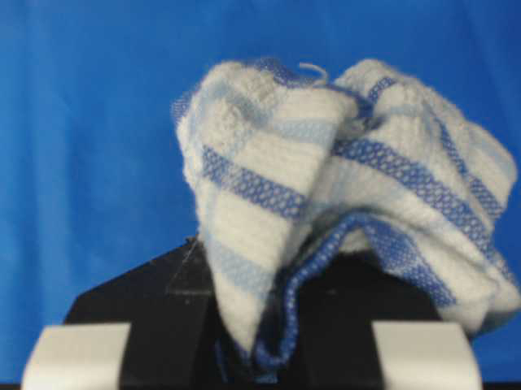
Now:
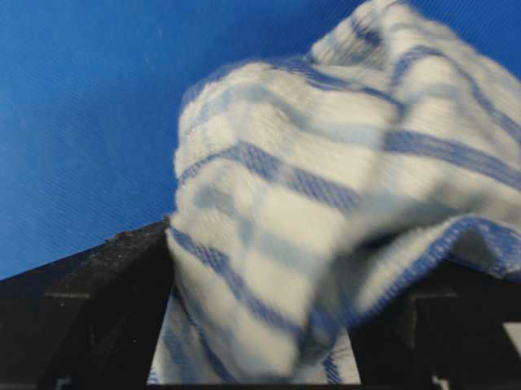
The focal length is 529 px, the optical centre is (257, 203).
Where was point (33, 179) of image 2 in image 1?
[154, 220]
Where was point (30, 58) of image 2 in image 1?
[160, 141]
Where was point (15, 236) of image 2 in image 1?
[137, 258]
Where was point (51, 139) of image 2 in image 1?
[169, 194]
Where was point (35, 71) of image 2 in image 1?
[163, 149]
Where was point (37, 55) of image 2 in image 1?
[165, 140]
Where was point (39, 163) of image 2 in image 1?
[159, 210]
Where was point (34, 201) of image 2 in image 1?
[153, 235]
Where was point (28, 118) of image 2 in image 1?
[155, 179]
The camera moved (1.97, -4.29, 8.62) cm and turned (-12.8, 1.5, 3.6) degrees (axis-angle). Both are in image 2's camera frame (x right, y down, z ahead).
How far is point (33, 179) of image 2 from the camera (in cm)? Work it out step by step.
Match in image 1: (154, 220)
Lens distortion: small
Without the rotation = (154, 220) rotated by (12.8, -1.5, -3.6) degrees = (135, 108)
Shift in x = 135 - 33 = 102 px
Pixels from centre = 135 - 257 = -122 px
Depth = (focal length × move right - pixels from centre × move ahead) / shift = (529 × 1.97 - (-122) × 8.62) / 102 = (1042.13 - (-1051.64)) / 102 = 2093.77 / 102 = 20.5 cm
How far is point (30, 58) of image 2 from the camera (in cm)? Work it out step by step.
Match in image 1: (160, 141)
Lens distortion: small
Without the rotation = (160, 141) rotated by (12.8, -1.5, -3.6) degrees = (132, 22)
Shift in x = 132 - 30 = 102 px
Pixels from centre = 132 - 257 = -125 px
Depth = (focal length × move right - pixels from centre × move ahead) / shift = (529 × 1.97 - (-125) × 8.62) / 102 = (1042.13 - (-1077.5)) / 102 = 2119.63 / 102 = 20.8 cm
